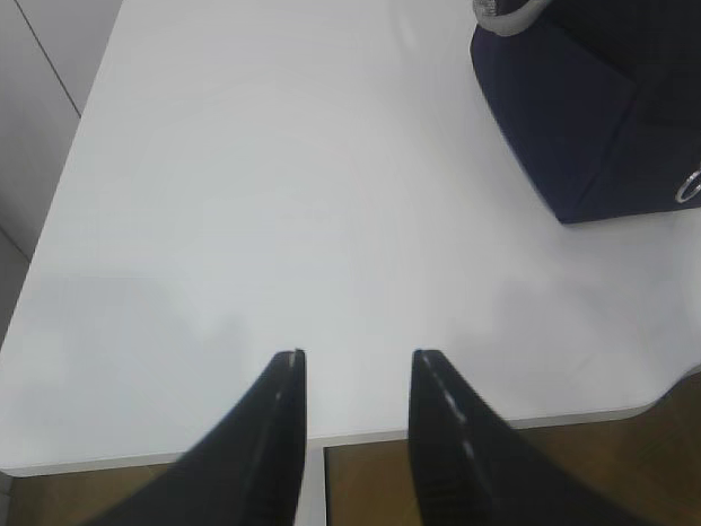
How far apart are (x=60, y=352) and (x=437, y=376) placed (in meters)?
0.35

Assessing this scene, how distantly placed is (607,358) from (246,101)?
38.1 centimetres

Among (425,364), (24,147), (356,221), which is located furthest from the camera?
(24,147)

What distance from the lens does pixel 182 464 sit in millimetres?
77

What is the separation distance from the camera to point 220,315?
0.39 metres

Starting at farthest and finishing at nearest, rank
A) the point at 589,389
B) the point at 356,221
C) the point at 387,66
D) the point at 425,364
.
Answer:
1. the point at 387,66
2. the point at 356,221
3. the point at 589,389
4. the point at 425,364

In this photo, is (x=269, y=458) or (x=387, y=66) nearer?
(x=269, y=458)

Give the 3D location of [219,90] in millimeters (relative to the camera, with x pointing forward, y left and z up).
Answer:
(542, 129, 169)

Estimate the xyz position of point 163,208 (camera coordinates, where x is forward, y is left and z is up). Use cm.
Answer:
(45.2, 15.3, 4.5)

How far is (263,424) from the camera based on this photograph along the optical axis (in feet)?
0.28

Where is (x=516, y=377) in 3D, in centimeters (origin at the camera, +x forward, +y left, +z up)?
(34.6, -10.2, -7.0)

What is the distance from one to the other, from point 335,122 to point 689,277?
0.30m

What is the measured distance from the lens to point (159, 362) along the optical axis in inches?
14.46

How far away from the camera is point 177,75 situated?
56.3 cm

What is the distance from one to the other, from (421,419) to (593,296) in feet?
1.01

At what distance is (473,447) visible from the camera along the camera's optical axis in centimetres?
8.1

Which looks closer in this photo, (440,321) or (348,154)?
(440,321)

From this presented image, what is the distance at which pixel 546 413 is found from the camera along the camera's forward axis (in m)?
0.33

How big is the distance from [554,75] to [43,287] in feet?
1.27

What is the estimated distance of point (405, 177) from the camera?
1.487ft

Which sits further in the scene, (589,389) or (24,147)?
(24,147)

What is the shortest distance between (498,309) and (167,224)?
26.1cm

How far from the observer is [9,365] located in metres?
0.37
